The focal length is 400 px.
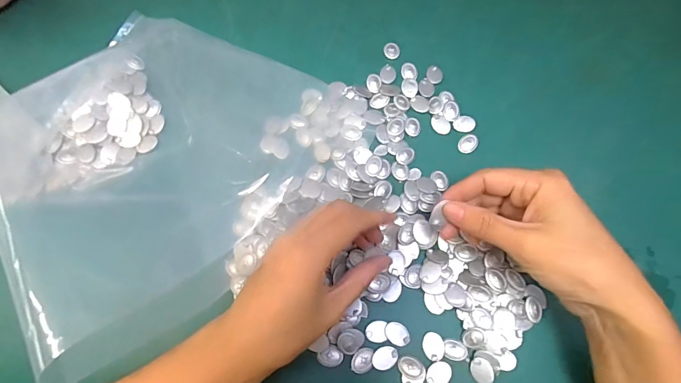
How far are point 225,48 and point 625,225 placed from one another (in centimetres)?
38.2

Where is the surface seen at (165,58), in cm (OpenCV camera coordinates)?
(-16.0, -12.1, 36.5)

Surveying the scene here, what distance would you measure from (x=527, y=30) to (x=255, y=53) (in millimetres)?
267

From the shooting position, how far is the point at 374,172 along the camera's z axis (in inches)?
13.38

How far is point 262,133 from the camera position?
349mm

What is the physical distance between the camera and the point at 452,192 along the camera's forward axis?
269 mm

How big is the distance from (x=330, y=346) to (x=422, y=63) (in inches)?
10.36

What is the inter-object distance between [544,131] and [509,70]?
2.67 inches

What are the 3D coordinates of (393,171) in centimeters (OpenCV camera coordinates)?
(4.5, -1.7, 34.1)

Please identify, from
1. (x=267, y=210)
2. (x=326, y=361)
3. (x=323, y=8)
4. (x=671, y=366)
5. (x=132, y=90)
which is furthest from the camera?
(x=323, y=8)

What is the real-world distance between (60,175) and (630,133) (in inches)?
19.68

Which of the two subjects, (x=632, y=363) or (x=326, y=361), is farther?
(x=326, y=361)

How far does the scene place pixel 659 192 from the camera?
343mm

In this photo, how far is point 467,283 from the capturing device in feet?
1.002

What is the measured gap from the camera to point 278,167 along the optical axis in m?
0.342

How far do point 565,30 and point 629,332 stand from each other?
30.0 cm

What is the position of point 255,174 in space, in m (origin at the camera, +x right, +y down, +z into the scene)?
(-0.072, -0.014, 0.337)

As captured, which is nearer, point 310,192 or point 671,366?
point 671,366

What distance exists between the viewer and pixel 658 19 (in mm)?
401

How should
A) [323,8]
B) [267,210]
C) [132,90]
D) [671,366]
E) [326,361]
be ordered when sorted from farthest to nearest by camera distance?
1. [323,8]
2. [132,90]
3. [267,210]
4. [326,361]
5. [671,366]

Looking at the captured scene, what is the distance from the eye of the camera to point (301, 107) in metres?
0.360

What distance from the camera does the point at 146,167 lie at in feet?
1.107

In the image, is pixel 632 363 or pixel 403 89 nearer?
pixel 632 363
